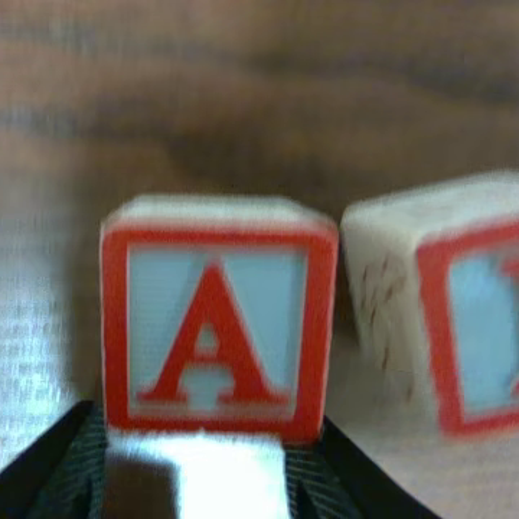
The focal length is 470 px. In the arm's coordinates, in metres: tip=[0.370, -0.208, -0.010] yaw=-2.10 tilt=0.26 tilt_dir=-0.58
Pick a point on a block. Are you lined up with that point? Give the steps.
Block: pixel (218, 261)
Going straight down, the gripper lands at: (186, 422)
Gap right in the picture ≈ 0.003 m
Gap up in the picture ≈ 0.040 m
Picture right, in the arm's axes = (cos(yaw), sin(yaw)) = (cos(-2.10), sin(-2.10)) = (-0.505, -0.863)
Picture up, in the arm's axes = (-sin(yaw), cos(yaw)) = (0.863, -0.505)
Move = gap right × picture right + gap up × picture up = 0.003 × (-0.505, -0.863) + 0.040 × (0.863, -0.505) = (0.033, -0.023) m
New position = tip + move = (0.370, -0.208) + (0.033, -0.023) = (0.403, -0.231) m
Distance to move = √(0.033² + (-0.023)²) = 0.040 m
Lined up (within 0.02 m)? 0.040 ≥ 0.02, so no
